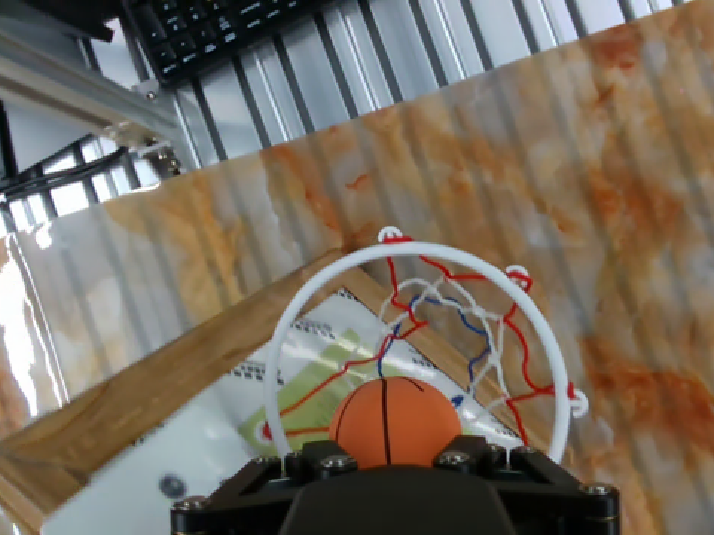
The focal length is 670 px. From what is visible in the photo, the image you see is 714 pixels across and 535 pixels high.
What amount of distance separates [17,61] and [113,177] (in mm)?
232

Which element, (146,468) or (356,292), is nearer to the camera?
(146,468)

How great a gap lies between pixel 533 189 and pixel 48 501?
16.75 inches

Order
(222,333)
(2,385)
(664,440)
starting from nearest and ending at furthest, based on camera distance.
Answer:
(222,333) → (664,440) → (2,385)

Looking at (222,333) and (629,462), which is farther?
(629,462)

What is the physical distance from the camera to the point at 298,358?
0.437 m

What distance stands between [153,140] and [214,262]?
11.3cm

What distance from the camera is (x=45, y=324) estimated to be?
0.621 meters

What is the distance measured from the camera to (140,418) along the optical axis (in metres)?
0.321

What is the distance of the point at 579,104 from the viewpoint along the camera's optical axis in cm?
55.1

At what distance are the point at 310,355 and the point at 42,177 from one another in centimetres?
33.1

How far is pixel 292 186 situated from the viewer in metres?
0.588

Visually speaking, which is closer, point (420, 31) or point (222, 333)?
point (222, 333)

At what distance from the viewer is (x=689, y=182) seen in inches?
21.14

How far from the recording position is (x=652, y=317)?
54.0cm

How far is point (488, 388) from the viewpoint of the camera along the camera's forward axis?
0.542 metres

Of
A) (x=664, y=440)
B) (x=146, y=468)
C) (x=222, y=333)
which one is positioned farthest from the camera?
(x=664, y=440)

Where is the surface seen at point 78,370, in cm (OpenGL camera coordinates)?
(-24.7, -9.2, -61.6)

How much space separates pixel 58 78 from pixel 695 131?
0.471 m

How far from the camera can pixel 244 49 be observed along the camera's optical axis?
1.962ft

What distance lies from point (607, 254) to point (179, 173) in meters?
0.374

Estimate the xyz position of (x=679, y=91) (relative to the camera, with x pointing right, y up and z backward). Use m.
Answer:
(0.264, 0.144, -0.539)

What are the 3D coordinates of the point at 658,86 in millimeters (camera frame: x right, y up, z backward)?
(247, 148, -542)
